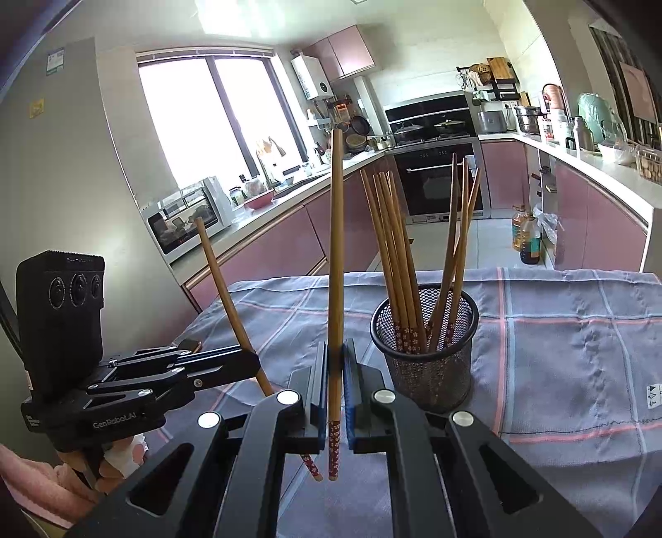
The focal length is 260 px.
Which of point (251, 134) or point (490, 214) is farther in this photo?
point (490, 214)

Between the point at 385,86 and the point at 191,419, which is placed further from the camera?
the point at 385,86

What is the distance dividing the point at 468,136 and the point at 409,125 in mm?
645

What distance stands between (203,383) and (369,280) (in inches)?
13.19

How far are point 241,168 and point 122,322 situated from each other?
1517 millimetres

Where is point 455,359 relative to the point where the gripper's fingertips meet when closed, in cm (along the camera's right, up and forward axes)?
(8.8, -1.6, 3.3)

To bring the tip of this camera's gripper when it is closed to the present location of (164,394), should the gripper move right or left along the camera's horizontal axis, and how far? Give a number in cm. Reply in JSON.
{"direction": "left", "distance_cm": 8.3}

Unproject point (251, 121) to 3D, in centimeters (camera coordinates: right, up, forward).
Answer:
(-66.6, 136.4, 170.8)

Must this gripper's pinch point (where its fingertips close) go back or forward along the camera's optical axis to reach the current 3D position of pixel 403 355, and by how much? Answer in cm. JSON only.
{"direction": "forward", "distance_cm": 3.7}

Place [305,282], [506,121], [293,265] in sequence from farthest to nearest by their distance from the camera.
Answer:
[506,121] > [293,265] > [305,282]

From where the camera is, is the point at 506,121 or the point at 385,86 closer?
the point at 506,121

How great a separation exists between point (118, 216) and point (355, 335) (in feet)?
2.079

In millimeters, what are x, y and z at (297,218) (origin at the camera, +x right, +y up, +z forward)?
(-164, 321, 1162)

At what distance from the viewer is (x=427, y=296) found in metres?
0.224

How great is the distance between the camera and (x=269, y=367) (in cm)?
33.8

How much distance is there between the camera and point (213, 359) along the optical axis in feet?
0.425

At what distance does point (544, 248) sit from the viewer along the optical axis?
120.4 centimetres

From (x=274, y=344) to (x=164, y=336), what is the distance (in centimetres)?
42.3

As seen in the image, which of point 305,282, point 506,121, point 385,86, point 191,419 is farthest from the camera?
point 385,86

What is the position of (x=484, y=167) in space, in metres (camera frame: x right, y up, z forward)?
(1.303, 1.017, 1.710)

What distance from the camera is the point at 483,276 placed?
1.043 ft

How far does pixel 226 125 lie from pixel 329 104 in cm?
132.1

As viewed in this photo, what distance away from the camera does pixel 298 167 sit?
2.191m

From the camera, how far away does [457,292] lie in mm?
188

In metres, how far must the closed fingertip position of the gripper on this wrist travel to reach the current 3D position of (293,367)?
0.216

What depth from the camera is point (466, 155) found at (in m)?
1.737

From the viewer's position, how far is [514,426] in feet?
0.499
